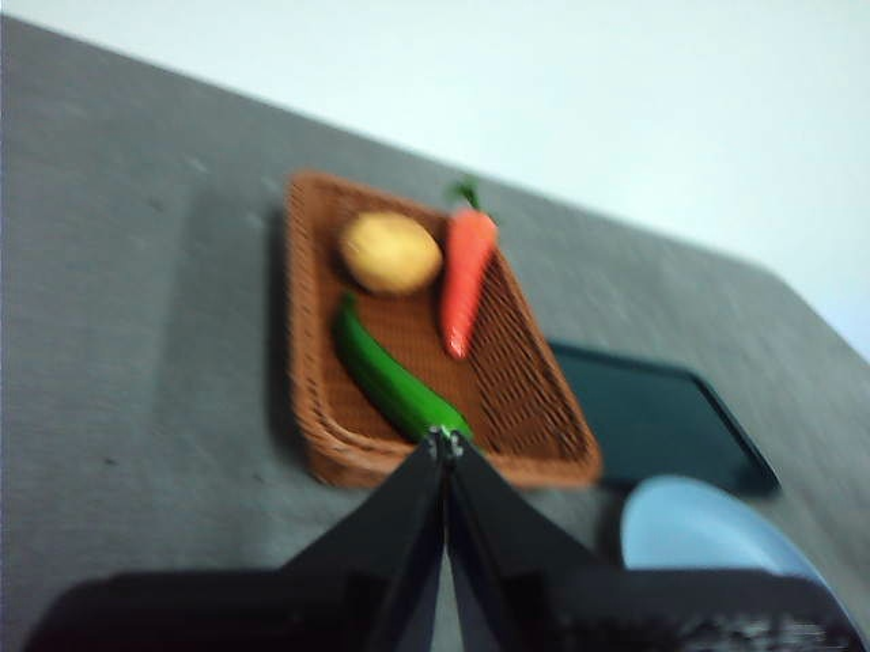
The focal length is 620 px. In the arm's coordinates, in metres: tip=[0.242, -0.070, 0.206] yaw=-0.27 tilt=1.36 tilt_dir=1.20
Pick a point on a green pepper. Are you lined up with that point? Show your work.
Green pepper: at (390, 379)
Going straight down, the gripper lands: below the image
Gap right in the image ~ 0.033 m
Gap up in the image ~ 0.210 m
Image right, in the arm's axes = (cos(yaw), sin(yaw)) = (cos(-0.27), sin(-0.27)) = (0.964, -0.267)
Image up, in the arm's axes = (-sin(yaw), cos(yaw)) = (0.267, 0.964)
Move = gap right * image right + gap up * image up = 0.033 * (0.964, -0.267) + 0.210 * (0.267, 0.964) = (0.088, 0.194) m
Target = tip + move = (0.242, -0.070) + (0.088, 0.194) = (0.330, 0.124) m
Length of the move = sqrt(0.088**2 + 0.194**2) = 0.213 m
Lined up (within 0.02 m)? 0.213 >= 0.02, so no
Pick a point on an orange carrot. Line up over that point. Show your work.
Orange carrot: at (466, 277)
Going straight down, the gripper lands: below the image
Gap right in the image ~ 0.082 m
Gap up in the image ~ 0.345 m
Image right, in the arm's axes = (cos(yaw), sin(yaw)) = (cos(-0.27), sin(-0.27)) = (0.964, -0.267)
Image up, in the arm's axes = (-sin(yaw), cos(yaw)) = (0.267, 0.964)
Move = gap right * image right + gap up * image up = 0.082 * (0.964, -0.267) + 0.345 * (0.267, 0.964) = (0.171, 0.311) m
Target = tip + move = (0.242, -0.070) + (0.171, 0.311) = (0.413, 0.241) m
Length of the move = sqrt(0.171**2 + 0.311**2) = 0.355 m
Lined up before the move (within 0.02 m)? 0.355 >= 0.02, so no
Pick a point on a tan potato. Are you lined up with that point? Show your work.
Tan potato: at (388, 254)
Going straight down, the gripper lands: below the image
Gap right in the image ~ 0.012 m
Gap up in the image ~ 0.318 m
Image right, in the arm's axes = (cos(yaw), sin(yaw)) = (cos(-0.27), sin(-0.27)) = (0.964, -0.267)
Image up, in the arm's axes = (-sin(yaw), cos(yaw)) = (0.267, 0.964)
Move = gap right * image right + gap up * image up = 0.012 * (0.964, -0.267) + 0.318 * (0.267, 0.964) = (0.096, 0.303) m
Target = tip + move = (0.242, -0.070) + (0.096, 0.303) = (0.338, 0.233) m
Length of the move = sqrt(0.096**2 + 0.303**2) = 0.318 m
Lined up (within 0.02 m)? 0.318 >= 0.02, so no
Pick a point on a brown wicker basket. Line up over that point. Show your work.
Brown wicker basket: at (309, 432)
Going straight down, the gripper lands: below the image
Gap right in the image ~ -0.011 m
Gap up in the image ~ 0.125 m
Image right, in the arm's axes = (cos(yaw), sin(yaw)) = (cos(-0.27), sin(-0.27)) = (0.964, -0.267)
Image up, in the arm's axes = (-sin(yaw), cos(yaw)) = (0.267, 0.964)
Move = gap right * image right + gap up * image up = -0.011 * (0.964, -0.267) + 0.125 * (0.267, 0.964) = (0.023, 0.123) m
Target = tip + move = (0.242, -0.070) + (0.023, 0.123) = (0.265, 0.053) m
Length of the move = sqrt(0.023**2 + 0.123**2) = 0.125 m
Lined up before the move (within 0.02 m)? 0.125 >= 0.02, so no
